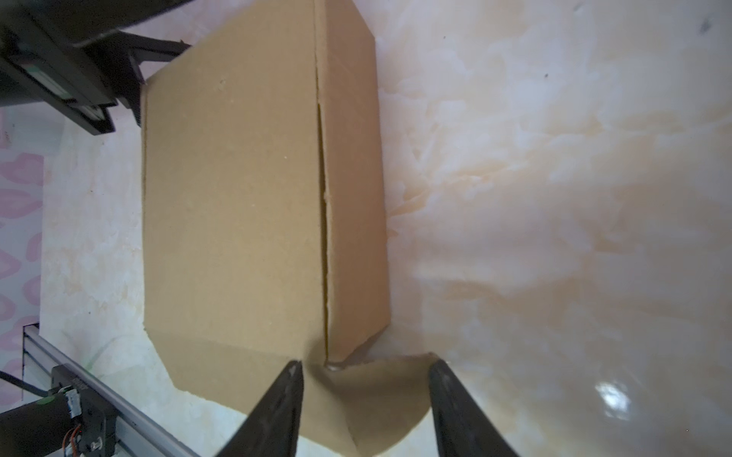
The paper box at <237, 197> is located 9 cm from the end effector's fingertips.
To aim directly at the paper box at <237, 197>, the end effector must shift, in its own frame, up.
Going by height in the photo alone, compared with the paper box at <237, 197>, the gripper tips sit lower.
